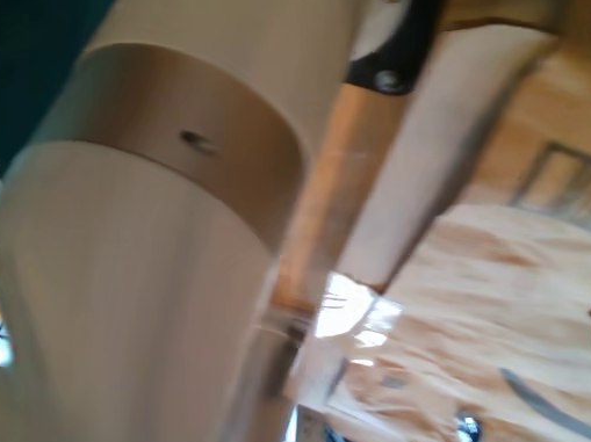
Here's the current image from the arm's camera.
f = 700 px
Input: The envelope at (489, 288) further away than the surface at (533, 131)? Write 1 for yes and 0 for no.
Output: 1
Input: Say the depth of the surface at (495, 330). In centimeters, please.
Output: Its depth is about 40.9 cm.
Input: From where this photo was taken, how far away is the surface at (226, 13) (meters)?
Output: Looks like 0.229 m.
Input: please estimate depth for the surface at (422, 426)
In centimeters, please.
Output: It's roughly 61.8 cm from the lens.
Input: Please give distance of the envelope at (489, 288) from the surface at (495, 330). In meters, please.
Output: 0.059 m or so.
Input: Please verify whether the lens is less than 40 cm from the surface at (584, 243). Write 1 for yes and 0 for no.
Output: 1
